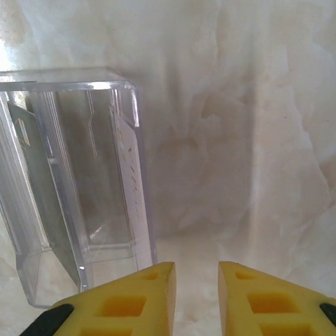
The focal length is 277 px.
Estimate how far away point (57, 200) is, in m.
0.159
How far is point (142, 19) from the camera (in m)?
0.125
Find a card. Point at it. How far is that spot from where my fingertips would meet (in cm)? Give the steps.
Where the fingertips would meet: pixel (197, 274), depth: about 9.3 cm
Card: pixel (38, 182), depth: about 15.4 cm
Ahead = object depth - fingertip depth = 15.4 - 9.3 = 6.1 cm
Right of the fingertips: about -8.9 cm
Down from the fingertips: about -2.9 cm
Total distance = sqrt(ahead^2 + right^2 + down^2) = sqrt(6.1^2 + (-8.9)^2 + (-2.9)^2) = 11.2 cm
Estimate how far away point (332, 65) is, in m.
0.137
